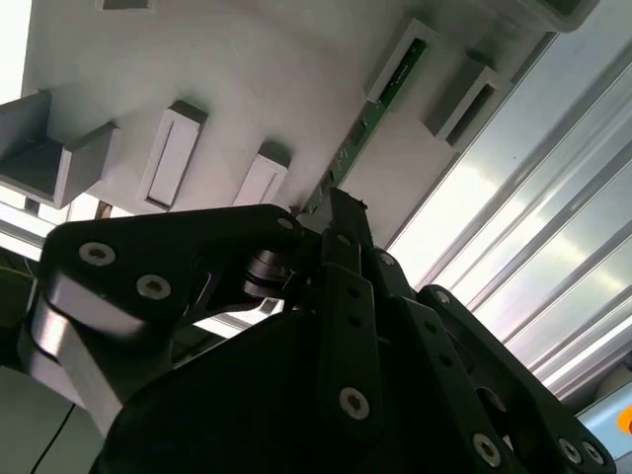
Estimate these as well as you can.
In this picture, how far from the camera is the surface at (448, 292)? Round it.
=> approximately 13 cm
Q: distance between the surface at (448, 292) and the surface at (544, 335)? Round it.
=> approximately 20 cm
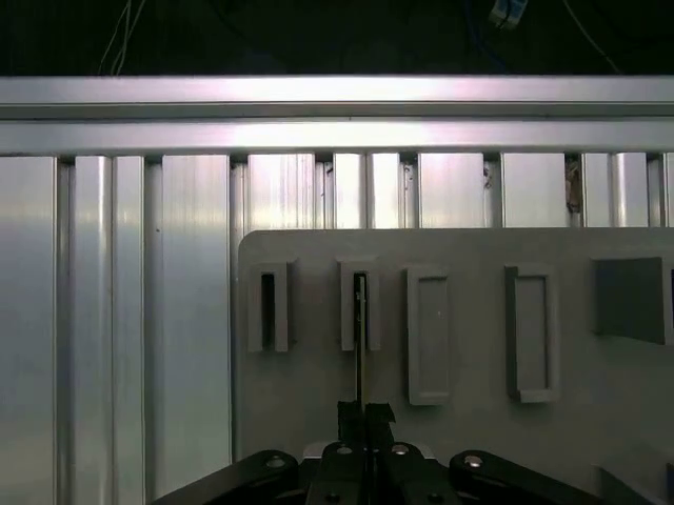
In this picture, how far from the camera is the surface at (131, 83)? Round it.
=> approximately 19 cm
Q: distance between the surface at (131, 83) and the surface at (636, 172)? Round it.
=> approximately 24 cm
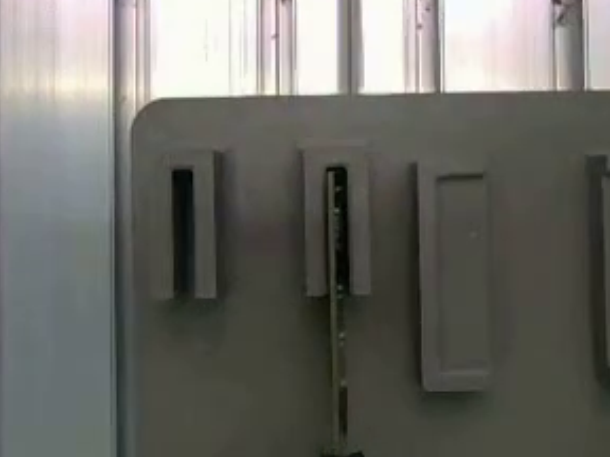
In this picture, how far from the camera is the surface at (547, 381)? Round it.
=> approximately 22 cm
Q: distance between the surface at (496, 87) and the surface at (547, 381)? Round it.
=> approximately 8 cm
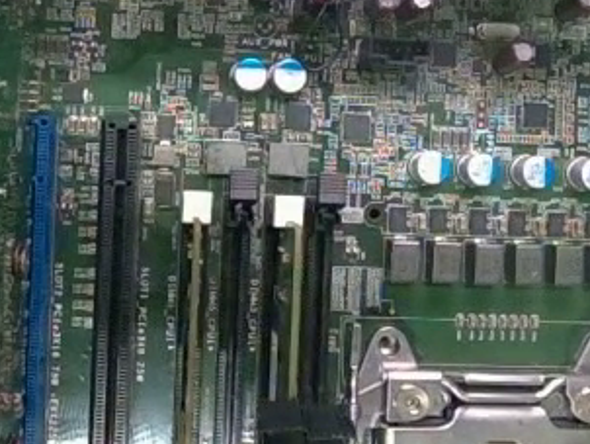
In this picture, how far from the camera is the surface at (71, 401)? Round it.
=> approximately 19 cm
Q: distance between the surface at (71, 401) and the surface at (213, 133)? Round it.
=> approximately 7 cm
